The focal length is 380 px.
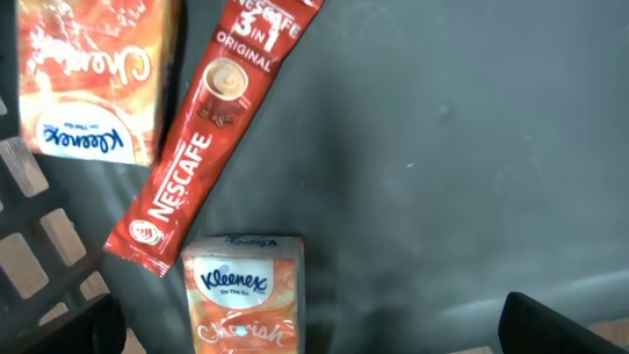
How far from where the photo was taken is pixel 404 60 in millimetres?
160

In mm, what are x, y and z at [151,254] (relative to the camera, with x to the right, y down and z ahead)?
(-81, 39, 186)

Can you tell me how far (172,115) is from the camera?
0.544 feet

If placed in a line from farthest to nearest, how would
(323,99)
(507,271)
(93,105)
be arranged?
(507,271)
(323,99)
(93,105)

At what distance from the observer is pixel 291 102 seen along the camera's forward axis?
6.63 inches

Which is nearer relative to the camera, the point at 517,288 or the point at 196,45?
the point at 196,45

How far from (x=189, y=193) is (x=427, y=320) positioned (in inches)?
5.49

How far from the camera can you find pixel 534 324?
8.1 cm

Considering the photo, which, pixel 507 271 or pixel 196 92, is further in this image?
pixel 507 271

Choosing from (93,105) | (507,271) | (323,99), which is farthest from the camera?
(507,271)

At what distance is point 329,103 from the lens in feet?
0.550

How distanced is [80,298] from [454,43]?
20.0cm

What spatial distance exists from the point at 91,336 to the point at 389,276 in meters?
0.144

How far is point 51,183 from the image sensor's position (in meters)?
0.169

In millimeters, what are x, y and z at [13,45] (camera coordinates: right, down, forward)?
(-126, -55, 156)

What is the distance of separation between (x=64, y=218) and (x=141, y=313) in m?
0.066

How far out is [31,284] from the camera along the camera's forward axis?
0.151 meters

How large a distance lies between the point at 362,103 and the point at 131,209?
0.119m

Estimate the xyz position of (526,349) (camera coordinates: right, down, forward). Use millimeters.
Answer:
(48, 39, 84)

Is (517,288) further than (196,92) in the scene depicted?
Yes

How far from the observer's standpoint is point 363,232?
7.36 inches

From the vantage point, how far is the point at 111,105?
0.145 metres

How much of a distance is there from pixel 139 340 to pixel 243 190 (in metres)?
0.101
